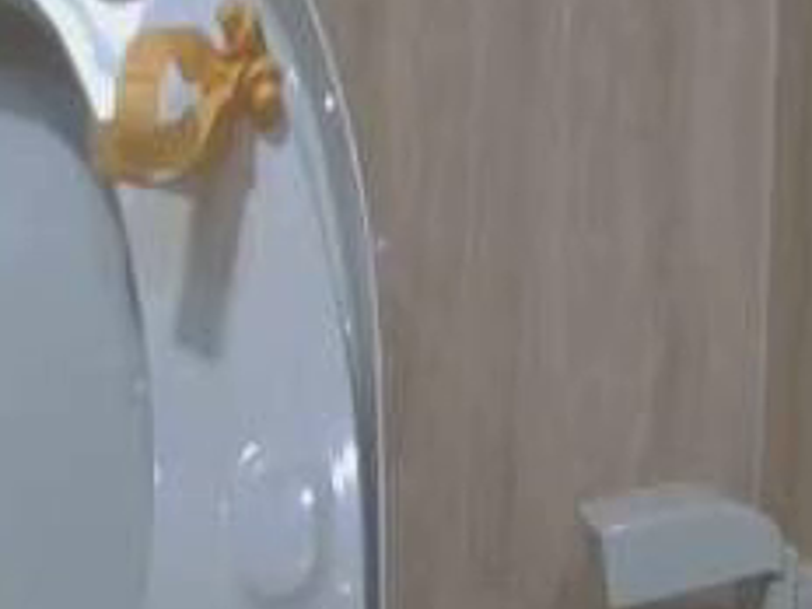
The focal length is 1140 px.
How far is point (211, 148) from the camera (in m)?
0.438
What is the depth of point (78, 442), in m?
0.482
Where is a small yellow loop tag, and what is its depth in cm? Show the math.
Location: (148, 148)
Edges: (95, 131), (271, 62)
Size in the image = sqrt((271 - 95)**2 + (131 - 62)**2) = 189 px
Real size ~ 7.1 cm
Depth = focal length * real size / size in the image = 1140 * 7.1 / 189 = 42.8 cm
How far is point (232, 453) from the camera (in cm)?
40.6
